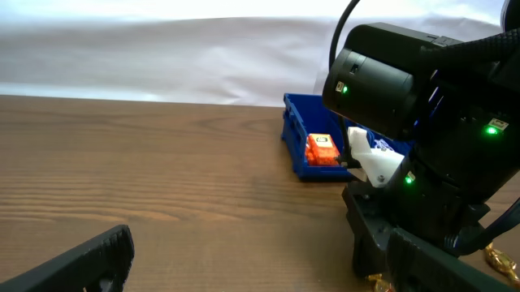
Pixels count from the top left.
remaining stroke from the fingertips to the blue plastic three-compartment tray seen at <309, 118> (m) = 0.414
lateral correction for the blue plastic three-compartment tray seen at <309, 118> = right
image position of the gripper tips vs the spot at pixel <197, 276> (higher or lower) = higher
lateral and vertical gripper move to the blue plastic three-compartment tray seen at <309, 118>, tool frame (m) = right by 0.080; down by 0.105
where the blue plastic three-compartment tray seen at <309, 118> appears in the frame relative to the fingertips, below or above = above
